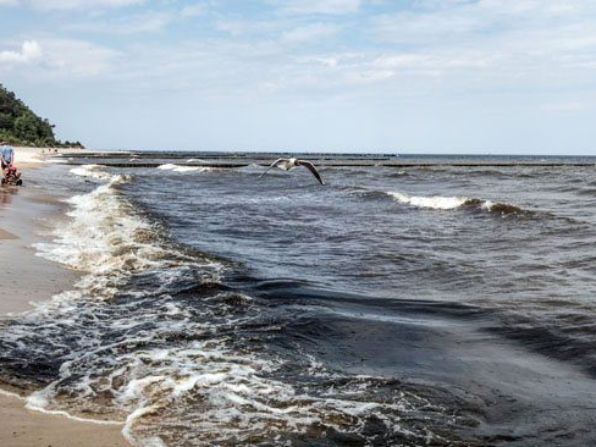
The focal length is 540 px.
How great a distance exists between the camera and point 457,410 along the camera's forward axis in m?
4.31

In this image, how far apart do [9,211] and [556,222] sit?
1441 cm

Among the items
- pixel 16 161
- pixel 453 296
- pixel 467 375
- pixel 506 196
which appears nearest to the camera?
pixel 467 375

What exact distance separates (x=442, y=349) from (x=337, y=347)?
1136 mm

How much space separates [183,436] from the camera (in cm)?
374

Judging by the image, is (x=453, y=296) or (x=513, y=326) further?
(x=453, y=296)

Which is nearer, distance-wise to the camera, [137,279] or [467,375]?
[467,375]

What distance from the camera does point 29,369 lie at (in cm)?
479

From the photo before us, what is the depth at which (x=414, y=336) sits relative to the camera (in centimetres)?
615

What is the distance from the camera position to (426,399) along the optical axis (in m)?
4.51

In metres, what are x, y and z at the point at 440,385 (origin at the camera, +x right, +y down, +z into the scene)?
(1.30, 1.47, 4.83)

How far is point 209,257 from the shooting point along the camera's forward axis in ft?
34.6

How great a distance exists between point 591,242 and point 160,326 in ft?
31.5

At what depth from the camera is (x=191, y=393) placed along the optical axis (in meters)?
4.49

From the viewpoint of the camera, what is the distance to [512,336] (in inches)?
243

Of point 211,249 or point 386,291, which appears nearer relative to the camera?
point 386,291

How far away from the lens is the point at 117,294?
764cm

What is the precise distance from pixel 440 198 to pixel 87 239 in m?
14.1

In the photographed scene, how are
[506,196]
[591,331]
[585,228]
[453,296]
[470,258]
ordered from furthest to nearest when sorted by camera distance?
[506,196]
[585,228]
[470,258]
[453,296]
[591,331]

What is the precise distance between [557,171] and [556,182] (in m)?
18.9

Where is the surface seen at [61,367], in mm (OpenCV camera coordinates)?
(-2124, 1293, 4935)

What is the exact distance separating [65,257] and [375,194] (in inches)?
676

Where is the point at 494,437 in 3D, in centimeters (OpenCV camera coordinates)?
(144, 157, 388)
